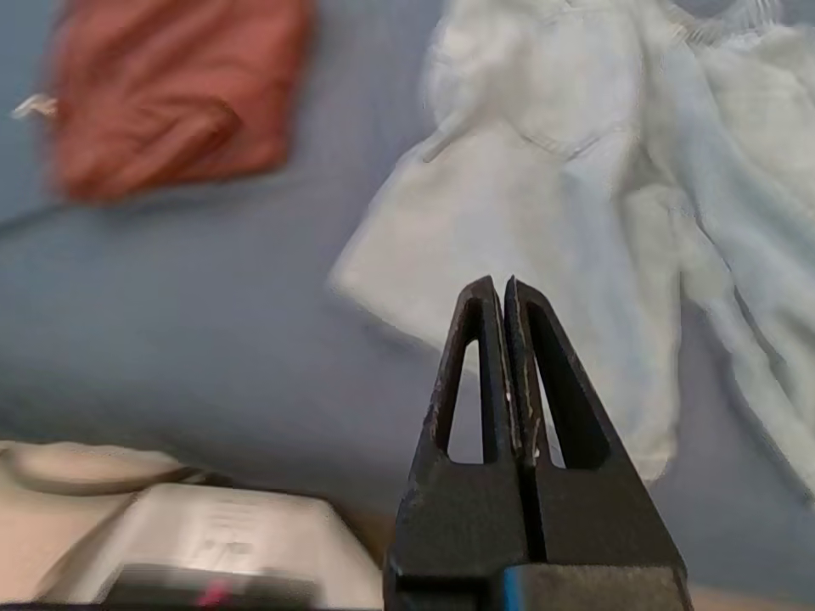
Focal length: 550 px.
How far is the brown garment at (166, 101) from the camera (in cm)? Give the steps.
Real size ≈ 20.7 cm
Endpoints: (57, 101), (292, 101)
Size in pixels = 292 - 57 = 235 px
Distance from the camera = focal length · real size / size in pixels = 550 · 20.7 / 235 = 48.4 cm
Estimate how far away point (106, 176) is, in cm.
46.0
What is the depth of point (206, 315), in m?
0.46
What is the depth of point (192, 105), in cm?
47.7
